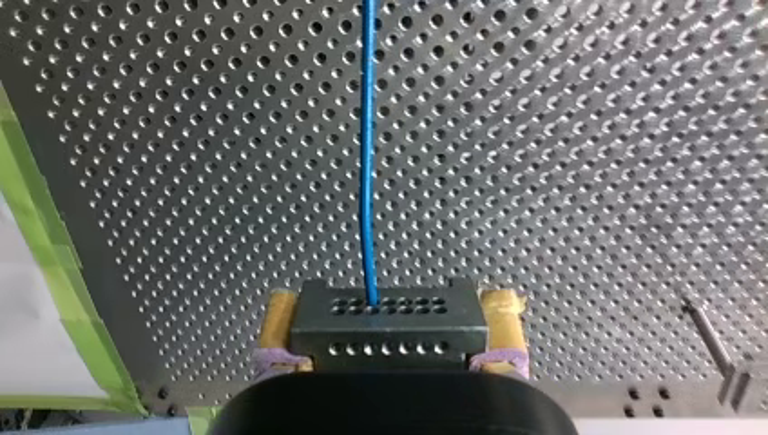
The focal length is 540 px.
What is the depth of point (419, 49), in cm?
36.8
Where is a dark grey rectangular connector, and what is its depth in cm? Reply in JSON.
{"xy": [413, 332], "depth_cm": 11.0}
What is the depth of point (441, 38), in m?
0.363
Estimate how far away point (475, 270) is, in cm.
47.7
